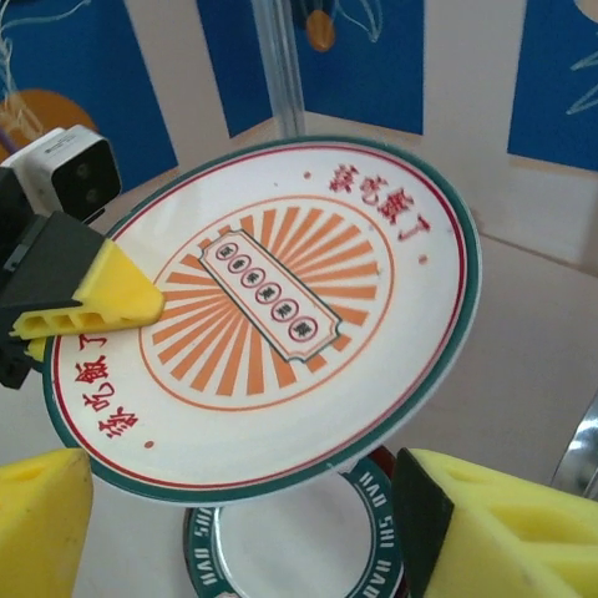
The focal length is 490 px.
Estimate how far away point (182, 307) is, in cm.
21.9
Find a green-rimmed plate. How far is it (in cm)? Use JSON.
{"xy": [315, 261], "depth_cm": 20.7}
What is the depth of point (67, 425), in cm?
18.3
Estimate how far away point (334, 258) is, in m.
0.203
